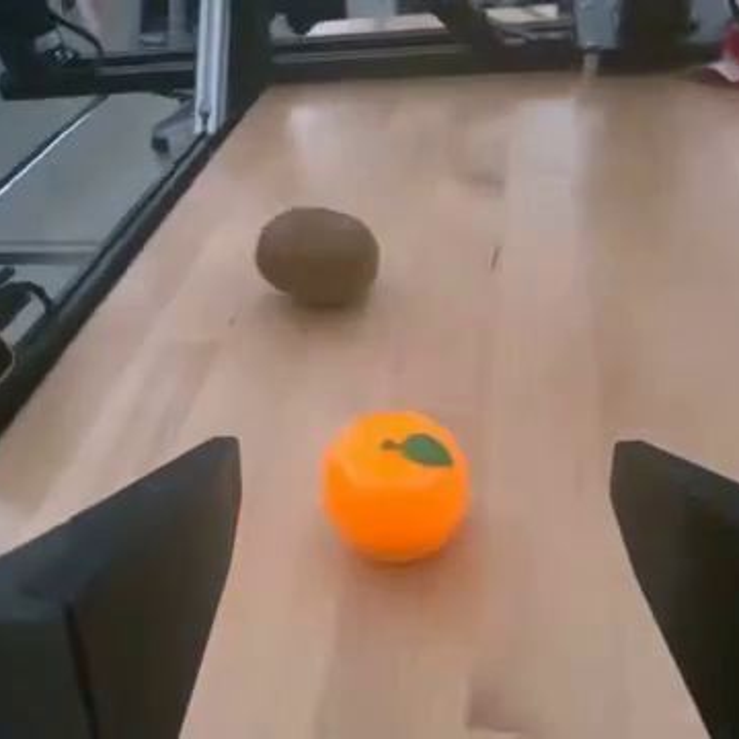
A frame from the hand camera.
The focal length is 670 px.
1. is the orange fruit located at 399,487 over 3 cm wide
yes
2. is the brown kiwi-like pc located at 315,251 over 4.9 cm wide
yes
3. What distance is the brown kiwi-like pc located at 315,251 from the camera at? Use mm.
about 340 mm
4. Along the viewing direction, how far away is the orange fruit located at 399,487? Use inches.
about 8.6 in
